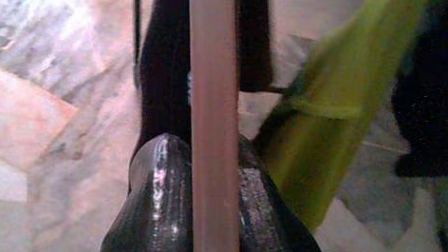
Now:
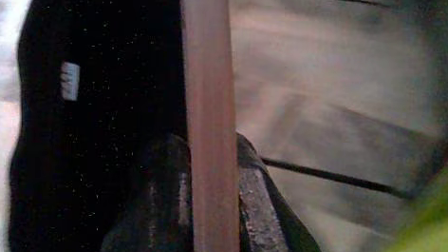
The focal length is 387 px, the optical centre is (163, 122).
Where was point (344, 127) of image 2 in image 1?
[300, 52]
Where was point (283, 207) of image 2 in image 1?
on the gripper
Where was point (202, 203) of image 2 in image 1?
on the gripper
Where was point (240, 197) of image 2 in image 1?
on the gripper
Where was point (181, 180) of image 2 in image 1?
on the gripper
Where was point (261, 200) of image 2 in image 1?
on the gripper
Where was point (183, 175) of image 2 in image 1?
on the gripper
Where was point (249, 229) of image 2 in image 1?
on the gripper
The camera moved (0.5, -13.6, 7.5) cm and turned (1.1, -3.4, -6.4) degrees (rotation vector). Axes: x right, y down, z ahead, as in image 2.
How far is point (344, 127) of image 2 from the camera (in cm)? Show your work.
Match in image 1: (300, 52)
Lens distortion: small
Without the rotation = (300, 52) rotated by (-1.1, 3.4, 6.4) degrees = (333, 75)
Shift in y = 75 - 127 = -52 px
Pixels from centre = 75 - 122 = -47 px
Depth = (focal length · move down - pixels from centre · move ahead) / shift = (387 · (-13.6) - (-47) · 7.5) / (-52) = (-5263.2 - (-352.5)) / (-52) = -4910.7 / (-52) = 94.4 cm
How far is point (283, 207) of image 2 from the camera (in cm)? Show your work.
Match in image 1: it moves with the camera, so can't triangulate
Depth by eye ≈ 6.4 cm
